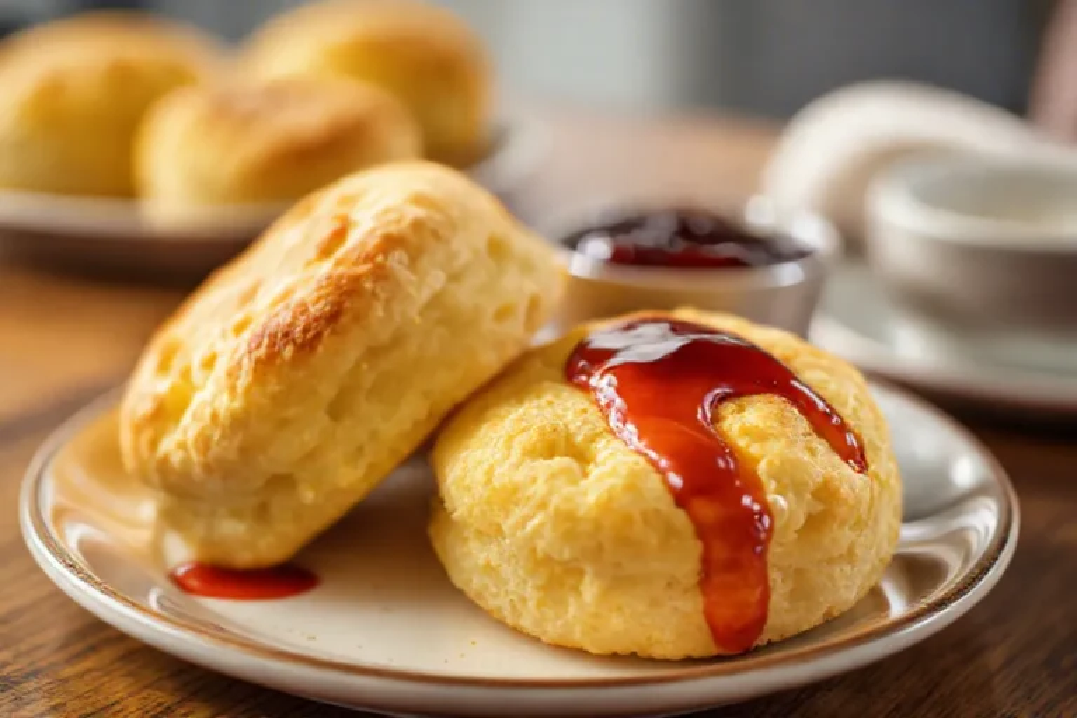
<question>How much distance lies between the dark red jam @ (694,456) and the golden brown biscuit @ (628,525), point to point?</question>
<answer>1.6 cm</answer>
<question>How much distance lies between point (675,439) and the plate rim @ (679,675), point to point?
A. 6.3 cm
B. 4.1 cm</question>
<answer>B.</answer>
<question>How much distance lies between point (561,394) and point (407,191), point to point?
A. 4.7 cm
B. 2.2 cm
C. 3.2 cm</question>
<answer>A.</answer>
<question>What distance separates the golden brown biscuit @ (628,525) from the camera?
A. 47.6 cm
B. 32.2 cm</question>
<answer>B.</answer>
